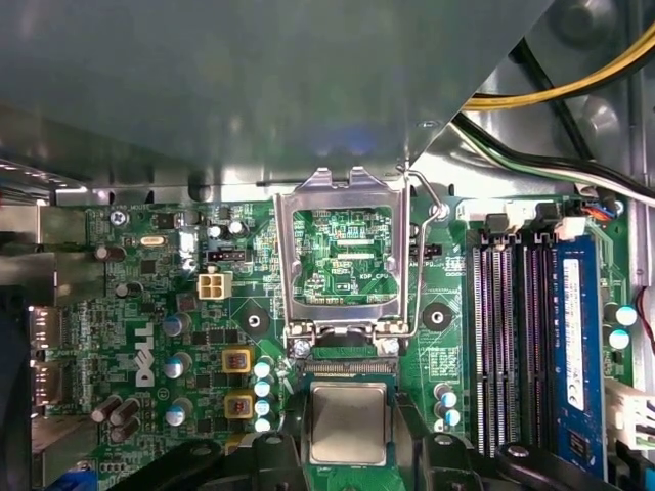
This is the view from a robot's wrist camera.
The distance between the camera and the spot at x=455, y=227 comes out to 0.17 meters.
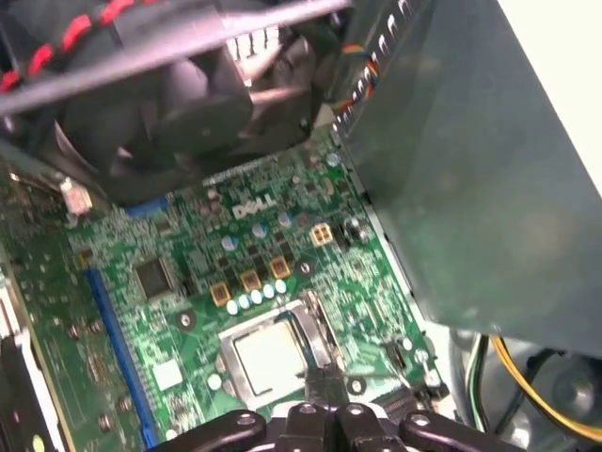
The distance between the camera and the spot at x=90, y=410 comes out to 0.15 meters.
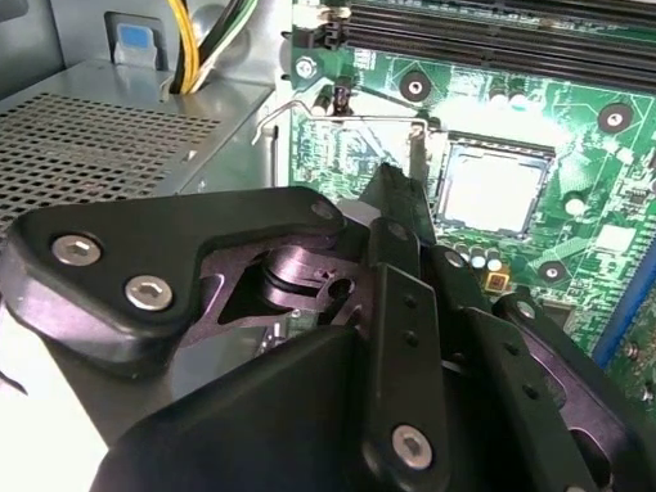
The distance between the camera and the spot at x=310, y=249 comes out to 0.11 meters.
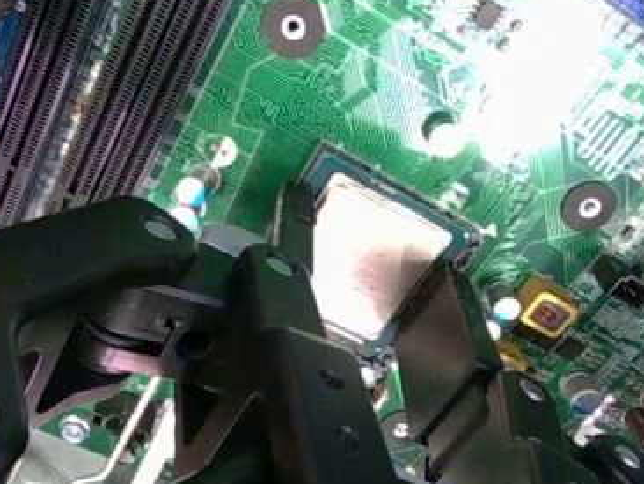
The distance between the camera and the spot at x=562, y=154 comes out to 0.15 meters.
